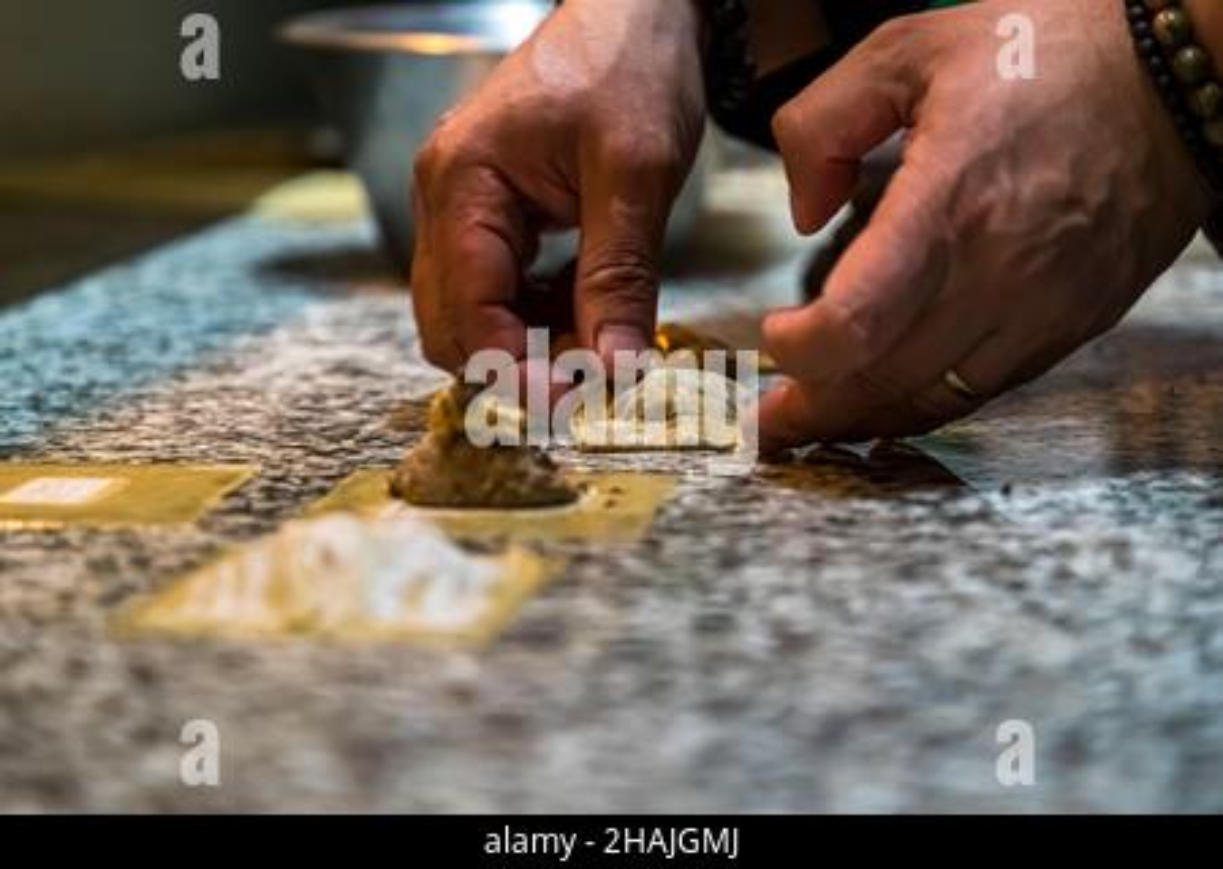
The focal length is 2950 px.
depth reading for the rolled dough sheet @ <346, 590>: 63 centimeters
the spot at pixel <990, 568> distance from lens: 66 centimeters
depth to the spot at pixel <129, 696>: 59 centimeters
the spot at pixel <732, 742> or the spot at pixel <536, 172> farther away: the spot at pixel <536, 172>
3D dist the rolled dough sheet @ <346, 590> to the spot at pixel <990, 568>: 14 centimeters
